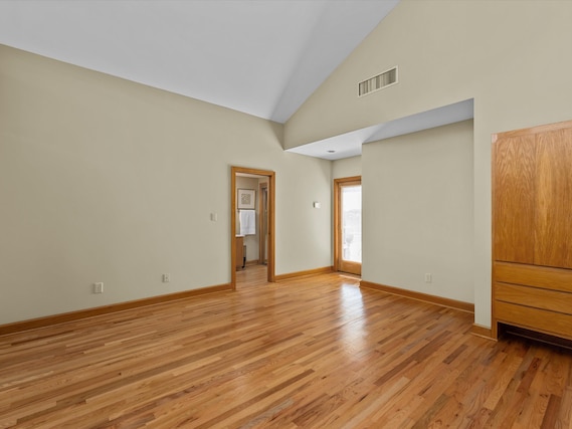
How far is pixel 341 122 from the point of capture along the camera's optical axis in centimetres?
451

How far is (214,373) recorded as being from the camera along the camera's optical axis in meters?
2.41

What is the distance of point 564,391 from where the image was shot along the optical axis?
2.02 meters

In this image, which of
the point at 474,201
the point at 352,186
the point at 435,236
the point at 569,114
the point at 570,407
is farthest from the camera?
the point at 352,186

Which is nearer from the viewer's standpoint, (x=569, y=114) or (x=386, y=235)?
(x=569, y=114)

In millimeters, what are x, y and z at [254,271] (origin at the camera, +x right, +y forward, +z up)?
(-714, 6779, -1336)

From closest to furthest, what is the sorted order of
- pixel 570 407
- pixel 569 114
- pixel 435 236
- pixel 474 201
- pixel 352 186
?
pixel 570 407
pixel 569 114
pixel 474 201
pixel 435 236
pixel 352 186

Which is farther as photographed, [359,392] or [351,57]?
[351,57]

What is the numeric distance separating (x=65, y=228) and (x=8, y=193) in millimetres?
637

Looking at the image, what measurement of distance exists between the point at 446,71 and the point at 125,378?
14.5ft

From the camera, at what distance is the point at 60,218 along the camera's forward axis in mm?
3593

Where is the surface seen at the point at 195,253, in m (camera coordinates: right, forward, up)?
(-1.43, 4.67, -0.62)

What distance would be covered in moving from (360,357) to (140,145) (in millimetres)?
3874

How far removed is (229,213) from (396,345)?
10.8 ft

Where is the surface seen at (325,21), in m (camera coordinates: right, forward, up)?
(0.53, 3.85, 2.59)

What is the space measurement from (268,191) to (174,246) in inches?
79.8

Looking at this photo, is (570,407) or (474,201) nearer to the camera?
(570,407)

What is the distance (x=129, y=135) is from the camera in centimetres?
407

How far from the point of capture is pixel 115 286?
395 cm

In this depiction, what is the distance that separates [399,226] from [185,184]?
3.48 m

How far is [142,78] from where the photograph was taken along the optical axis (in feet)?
13.4

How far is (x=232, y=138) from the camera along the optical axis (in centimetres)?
506

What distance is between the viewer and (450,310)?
150 inches
